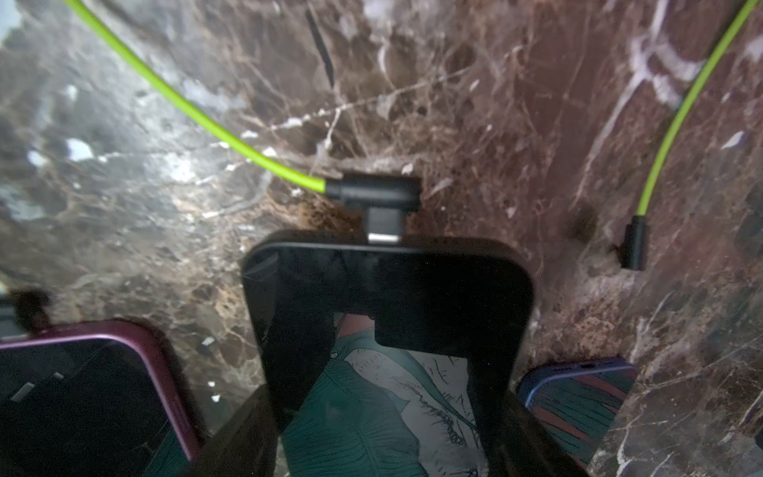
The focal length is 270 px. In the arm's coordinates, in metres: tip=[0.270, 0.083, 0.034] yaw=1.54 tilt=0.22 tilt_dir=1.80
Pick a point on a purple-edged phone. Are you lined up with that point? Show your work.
Purple-edged phone: pixel (93, 416)
Where the gripper would land: (368, 345)
Gap right in the image ≈ -0.105 m
Gap up in the image ≈ -0.009 m
Image right, in the arm's axes = (cos(yaw), sin(yaw)) = (cos(1.54), sin(1.54)) = (0.031, 1.000)
Image up, in the arm's axes = (-sin(yaw), cos(yaw)) = (-1.000, 0.031)
Move = gap right · image right + gap up · image up = -0.105 · (0.031, 1.000) + (-0.009) · (-1.000, 0.031) = (0.006, -0.105) m
New position = tip + move = (0.270, 0.083) + (0.006, -0.105) = (0.276, -0.022) m
Distance to move = √(0.006² + (-0.105)²) = 0.105 m
Lined up (within 0.02 m)? 0.105 ≥ 0.02, so no
